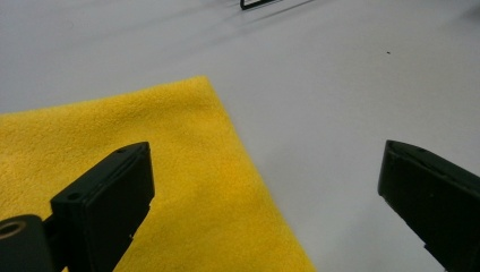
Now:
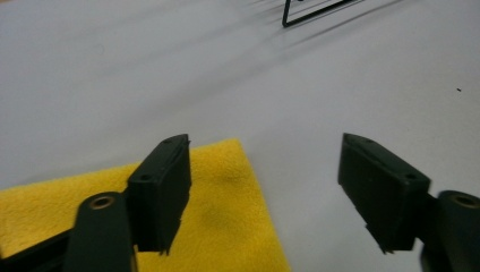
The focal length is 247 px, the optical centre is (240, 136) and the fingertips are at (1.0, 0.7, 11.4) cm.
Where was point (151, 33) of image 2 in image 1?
[118, 12]
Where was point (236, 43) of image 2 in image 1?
[199, 21]
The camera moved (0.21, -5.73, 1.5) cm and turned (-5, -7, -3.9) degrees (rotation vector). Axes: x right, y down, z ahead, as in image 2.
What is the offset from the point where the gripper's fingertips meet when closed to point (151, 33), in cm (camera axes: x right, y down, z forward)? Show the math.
Same point in image 1: (118, 12)
Lens distortion: small
Corrected for the turn = (118, 12) rotated by (5, 7, 3.9) degrees = (158, -16)
Disparity in y = -16 - 33 = -49 px
Pixels from centre = -16 - 136 = -152 px
Depth = (focal length · move down - pixels from centre · move ahead) / disparity = (247 · (-5.73) - (-152) · 1.5) / (-49) = (-1415.31 - (-228)) / (-49) = -1187.31 / (-49) = 24.2 cm
Right of the camera ≈ -8.9 cm
Down from the camera ≈ -10.2 cm
Offset = (right, down, depth) - fingertips = (-8.9, -10.2, 24.2) - (1.0, 0.7, 11.4) = (-9.9, -10.9, 12.8) cm
Is that point where the fingertips would close? no
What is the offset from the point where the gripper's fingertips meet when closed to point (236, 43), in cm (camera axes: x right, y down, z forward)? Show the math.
Same point in image 1: (199, 21)
Lens distortion: small
Corrected for the turn = (199, 21) rotated by (5, 7, 3.9) degrees = (237, -7)
Disparity in y = -7 - 43 = -50 px
Pixels from centre = -7 - 136 = -143 px
Depth = (focal length · move down - pixels from centre · move ahead) / disparity = (247 · (-5.73) - (-143) · 1.5) / (-50) = (-1415.31 - (-214.5)) / (-50) = -1200.81 / (-50) = 24.0 cm
Right of the camera = (x - centre x) · depth / focal length = (236 - 240) · 24.0 / 247 = -0.4 cm
Down from the camera = (y - centre y) · depth / focal length = (43 - 136) · 24.0 / 247 = -9.0 cm
Offset = (right, down, depth) - fingertips = (-0.4, -9.0, 24.0) - (1.0, 0.7, 11.4) = (-1.4, -9.7, 12.6) cm
Is that point where the fingertips would close? no
